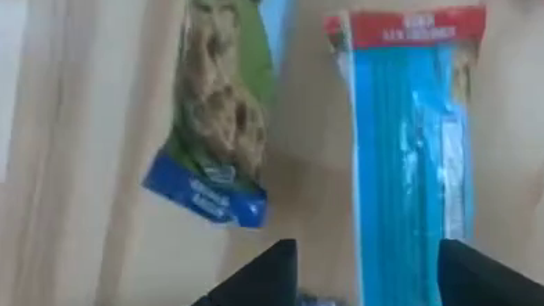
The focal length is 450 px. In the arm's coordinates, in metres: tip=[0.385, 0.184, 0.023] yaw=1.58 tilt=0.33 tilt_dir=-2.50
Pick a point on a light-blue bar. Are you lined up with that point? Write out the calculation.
Light-blue bar: pixel (414, 165)
Spot straight below the gripper: (373, 246)
Error right in the picture ≈ 0.010 m
Error up in the picture ≈ 0.022 m
Picture right, in the arm's axes = (cos(yaw), sin(yaw)) = (cos(1.58), sin(1.58)) = (-0.009, 1.000)
Picture up, in the arm's axes = (-sin(yaw), cos(yaw)) = (-1.000, -0.009)
Move = error right × picture right + error up × picture up = 0.010 × (-0.009, 1.000) + 0.022 × (-1.000, -0.009) = (-0.022, 0.010) m
Target = tip + move = (0.385, 0.184) + (-0.022, 0.010) = (0.363, 0.194) m
Length of the move = √((-0.022)² + 0.010²) = 0.024 m
Lined up (within 0.02 m)? 0.024 ≥ 0.02, so no
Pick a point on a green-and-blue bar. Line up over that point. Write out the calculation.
Green-and-blue bar: pixel (220, 108)
Spot straight below the gripper: (373, 246)
Error right in the picture ≈ -0.044 m
Error up in the picture ≈ 0.037 m
Picture right, in the arm's axes = (cos(yaw), sin(yaw)) = (cos(1.58), sin(1.58)) = (-0.009, 1.000)
Picture up, in the arm's axes = (-sin(yaw), cos(yaw)) = (-1.000, -0.009)
Move = error right × picture right + error up × picture up = -0.044 × (-0.009, 1.000) + 0.037 × (-1.000, -0.009) = (-0.037, -0.044) m
Target = tip + move = (0.385, 0.184) + (-0.037, -0.044) = (0.348, 0.140) m
Length of the move = √((-0.037)² + (-0.044)²) = 0.057 m
Lined up before the move (within 0.02 m)? 0.057 ≥ 0.02, so no
